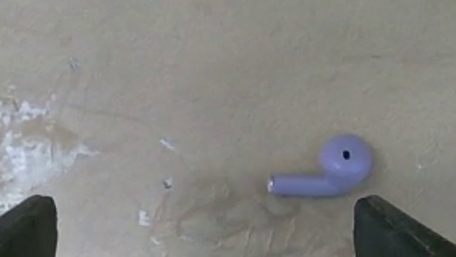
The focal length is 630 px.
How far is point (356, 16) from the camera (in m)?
0.207
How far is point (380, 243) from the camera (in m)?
0.129
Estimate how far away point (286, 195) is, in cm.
20.3
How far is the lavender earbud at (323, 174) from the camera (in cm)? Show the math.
True size ~ 2.9 cm
Edges: (292, 195), (369, 146)
Apparent size = sqrt((369 - 292)**2 + (195 - 146)**2) = 91 px
Depth = focal length * true size / apparent size = 630 * 2.9 / 91 = 20.1 cm
